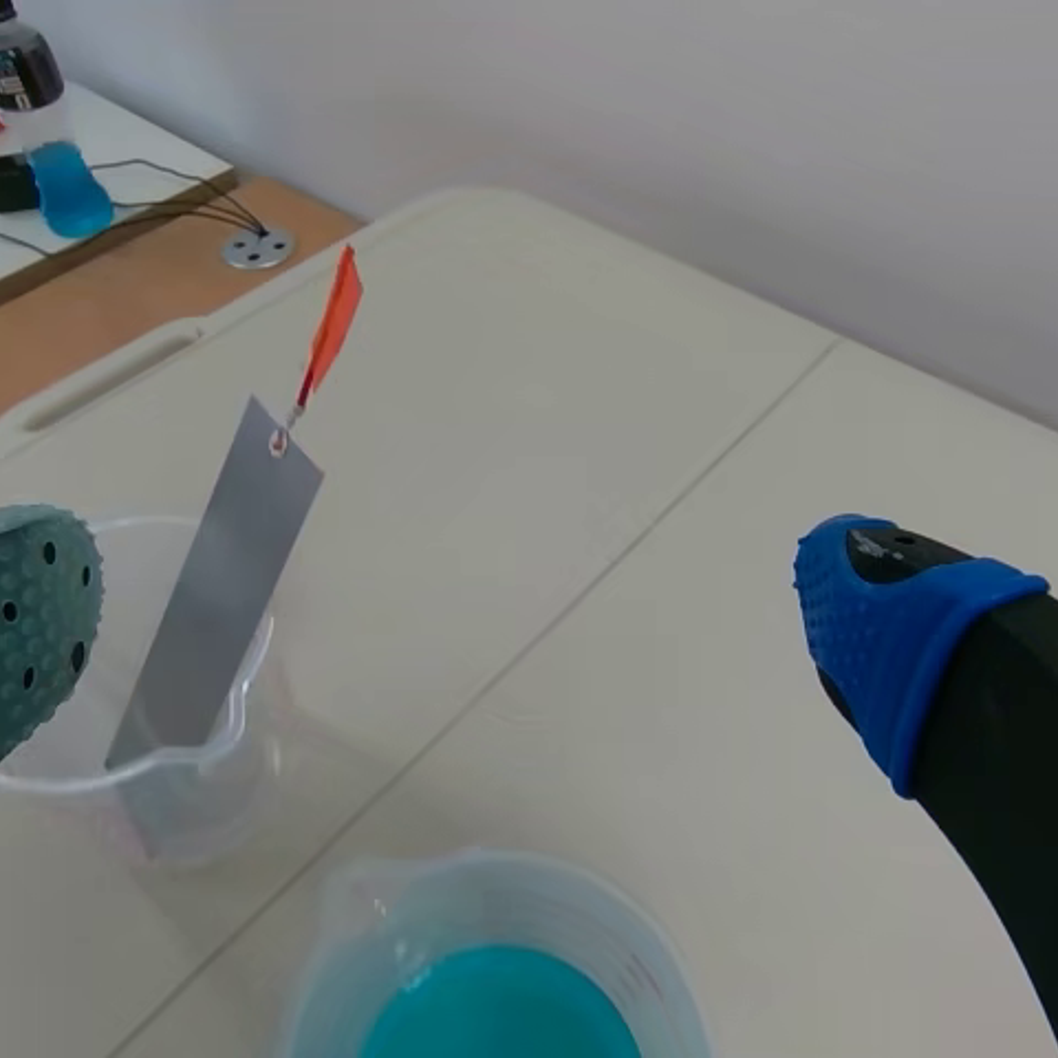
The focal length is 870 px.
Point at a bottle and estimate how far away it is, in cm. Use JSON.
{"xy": [9, 54], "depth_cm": 75.8}
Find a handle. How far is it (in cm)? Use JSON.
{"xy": [78, 391], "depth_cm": 44.8}
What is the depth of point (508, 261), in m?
0.510
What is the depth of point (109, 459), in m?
0.406
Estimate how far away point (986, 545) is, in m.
0.375
